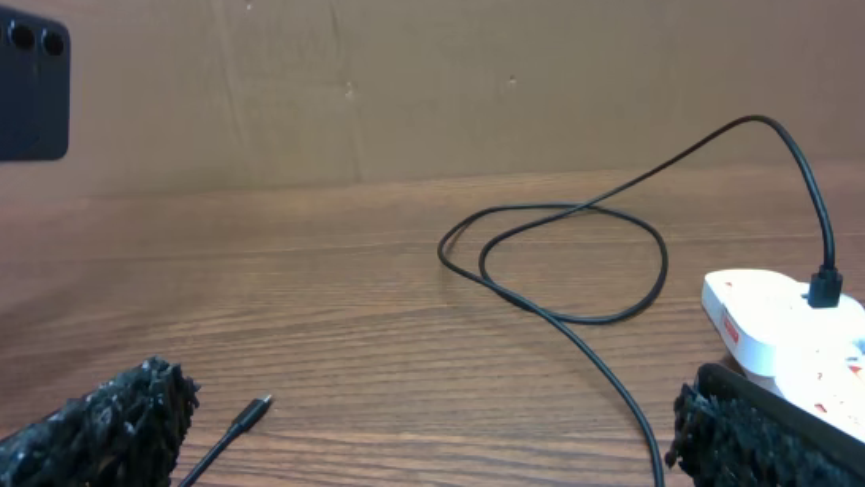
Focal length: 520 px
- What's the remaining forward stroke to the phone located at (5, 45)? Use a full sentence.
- Only counting the approach direction, the phone located at (5, 45) is forward of the fingertip plane by 17.9cm.
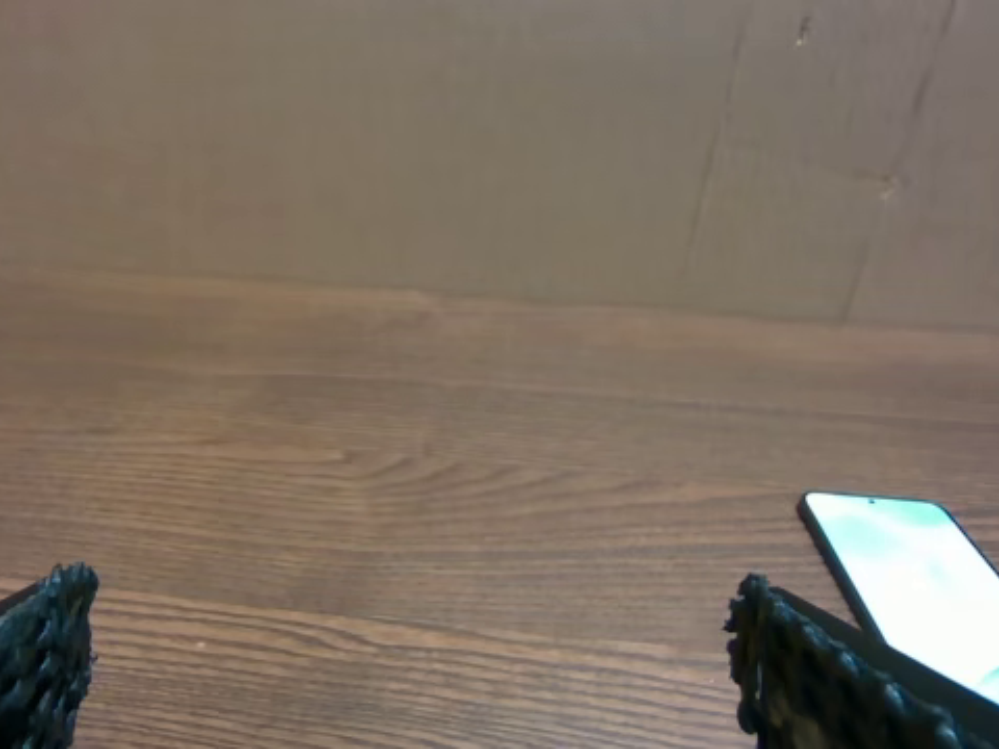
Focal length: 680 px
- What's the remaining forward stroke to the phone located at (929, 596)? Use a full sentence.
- Only counting the approach direction, the phone located at (929, 596) is forward of the fingertip plane by 16.4cm.
